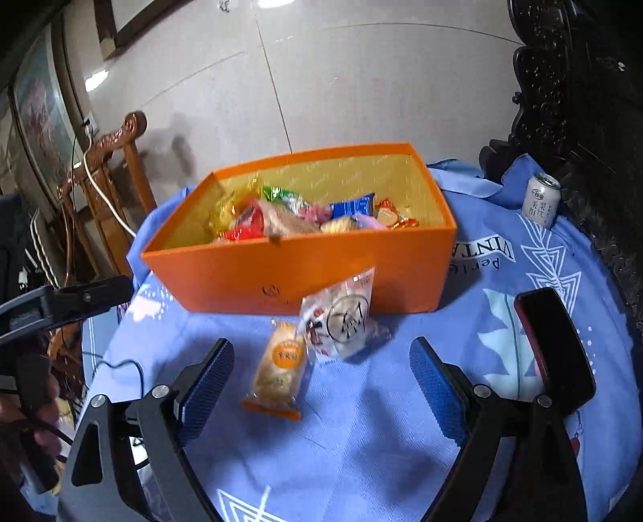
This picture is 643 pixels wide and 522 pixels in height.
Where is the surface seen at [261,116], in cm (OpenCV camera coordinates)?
(-12.8, -32.6, 43.1)

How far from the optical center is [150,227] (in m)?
0.46

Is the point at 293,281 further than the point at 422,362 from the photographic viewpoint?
Yes

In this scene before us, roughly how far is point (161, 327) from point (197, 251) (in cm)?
18.4

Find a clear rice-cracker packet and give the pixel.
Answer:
[344,319]

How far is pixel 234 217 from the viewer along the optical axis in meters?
0.31

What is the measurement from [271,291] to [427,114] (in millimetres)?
421

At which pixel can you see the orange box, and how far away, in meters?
(305, 276), 0.227 meters

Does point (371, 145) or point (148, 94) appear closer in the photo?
point (371, 145)

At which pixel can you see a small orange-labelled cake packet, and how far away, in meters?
[279,368], 0.220 meters

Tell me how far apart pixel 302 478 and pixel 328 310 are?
0.509 feet

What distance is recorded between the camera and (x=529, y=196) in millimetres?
287

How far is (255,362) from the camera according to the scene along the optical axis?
25.3 centimetres

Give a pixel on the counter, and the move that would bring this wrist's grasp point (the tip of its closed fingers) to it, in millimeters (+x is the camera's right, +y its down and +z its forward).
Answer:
[402,441], offset (67, 110, 41)

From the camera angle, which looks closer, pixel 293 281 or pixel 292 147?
pixel 293 281

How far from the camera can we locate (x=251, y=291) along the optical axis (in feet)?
0.84

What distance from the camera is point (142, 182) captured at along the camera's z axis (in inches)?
16.51

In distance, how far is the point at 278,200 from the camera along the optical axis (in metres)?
0.33

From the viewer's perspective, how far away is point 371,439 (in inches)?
7.02

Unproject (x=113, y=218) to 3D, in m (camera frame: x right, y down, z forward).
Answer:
(-0.600, -0.157, 0.510)

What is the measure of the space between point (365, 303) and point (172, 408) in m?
0.15
